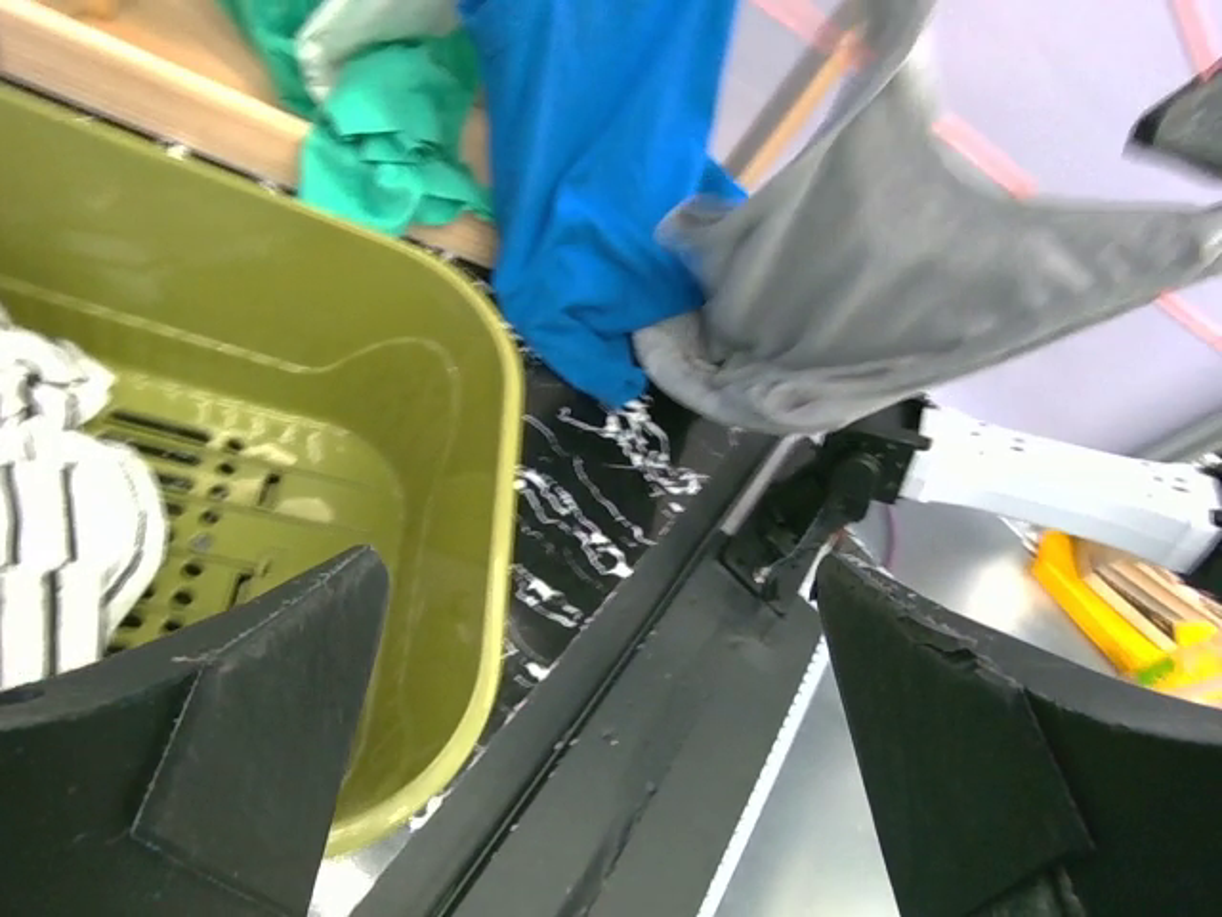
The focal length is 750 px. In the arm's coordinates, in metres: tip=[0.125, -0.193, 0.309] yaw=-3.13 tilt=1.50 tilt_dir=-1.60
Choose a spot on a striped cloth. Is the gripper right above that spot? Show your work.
Striped cloth: pixel (83, 524)
Where the gripper would land: (373, 769)
Error right in the image ≈ -0.128 m
Error up in the image ≈ 0.079 m
Image right, in the arm's axes = (cos(yaw), sin(yaw)) = (cos(-3.13), sin(-3.13)) = (-1.000, -0.012)
Image up, in the arm's axes = (-sin(yaw), cos(yaw)) = (0.012, -1.000)
Move = error right × image right + error up × image up = -0.128 × (-1.000, -0.012) + 0.079 × (0.012, -1.000) = (0.129, -0.077) m
Target = tip + move = (0.125, -0.193) + (0.129, -0.077) = (0.254, -0.270) m
Distance to move = √(0.129² + (-0.077)²) = 0.150 m
Lined up (within 0.02 m)? 0.150 ≥ 0.02, so no
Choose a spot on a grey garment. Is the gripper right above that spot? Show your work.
Grey garment: pixel (881, 276)
Where the gripper would land: (373, 769)
Error right in the image ≈ 0.205 m
Error up in the image ≈ 0.266 m
Image right, in the arm's axes = (cos(yaw), sin(yaw)) = (cos(-3.13), sin(-3.13)) = (-1.000, -0.012)
Image up, in the arm's axes = (-sin(yaw), cos(yaw)) = (0.012, -1.000)
Move = error right × image right + error up × image up = 0.205 × (-1.000, -0.012) + 0.266 × (0.012, -1.000) = (-0.202, -0.268) m
Target = tip + move = (0.125, -0.193) + (-0.202, -0.268) = (-0.077, -0.461) m
Distance to move = √((-0.202)² + (-0.268)²) = 0.336 m
Lined up (within 0.02 m)? 0.336 ≥ 0.02, so no
